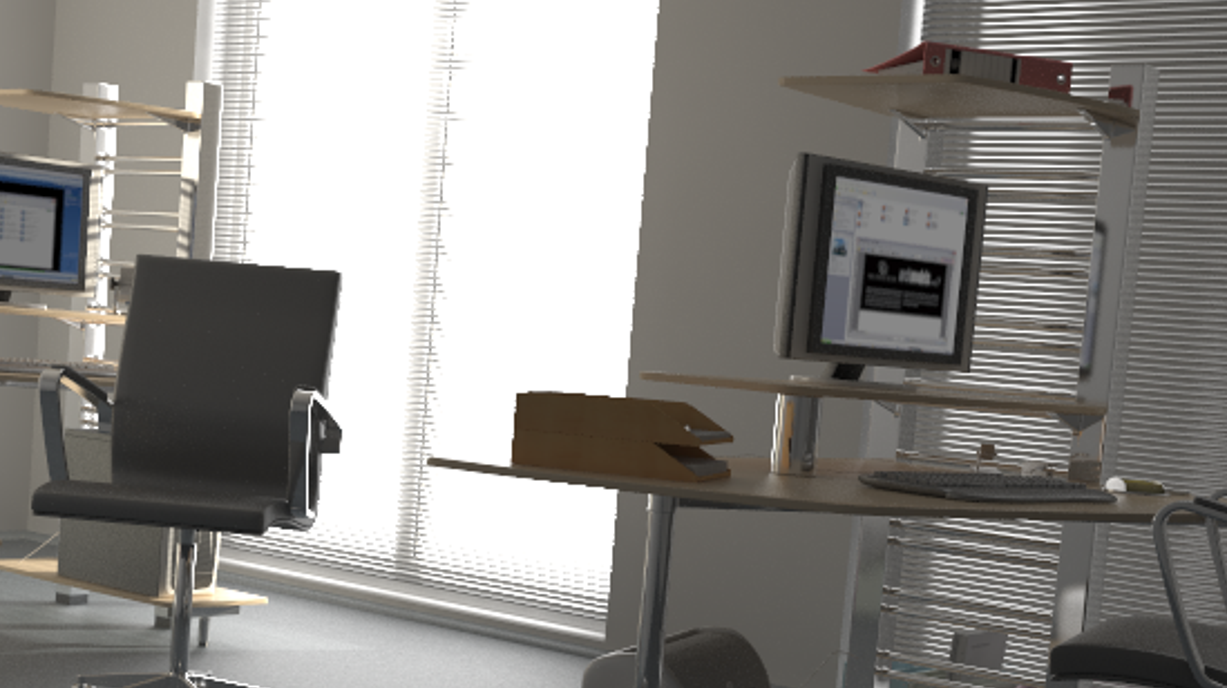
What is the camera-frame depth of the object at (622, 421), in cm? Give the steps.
Opposite edges: (514, 416), (725, 430)
True size across the view ~ 34.5 cm
Apparent size = sqrt((725 - 514)**2 + (430 - 416)**2) = 211 px
Focal length ~ 1980 px
Distance from the camera = focal length * true size / apparent size = 1980 * 34.5 / 211 = 323.7 cm
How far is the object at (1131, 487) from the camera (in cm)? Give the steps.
Opposite edges: (1102, 484), (1166, 487)
True size across the view ~ 12.3 cm
Apparent size = sqrt((1166 - 1102)**2 + (487 - 484)**2) = 64 px
Distance from the camera = focal length * true size / apparent size = 1980 * 12.3 / 64 = 380.5 cm
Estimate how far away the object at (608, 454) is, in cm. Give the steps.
Opposite edges: (512, 448), (729, 467)
True size across the view ~ 35.6 cm
Apparent size = sqrt((729 - 512)**2 + (467 - 448)**2) = 218 px
Distance from the camera = focal length * true size / apparent size = 1980 * 35.6 / 218 = 323.3 cm
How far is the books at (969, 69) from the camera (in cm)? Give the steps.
Opposite edges: (867, 69), (1069, 90)
True size across the view ~ 39.9 cm
Apparent size = sqrt((1069 - 867)**2 + (90 - 69)**2) = 203 px
Distance from the camera = focal length * true size / apparent size = 1980 * 39.9 / 203 = 389.2 cm
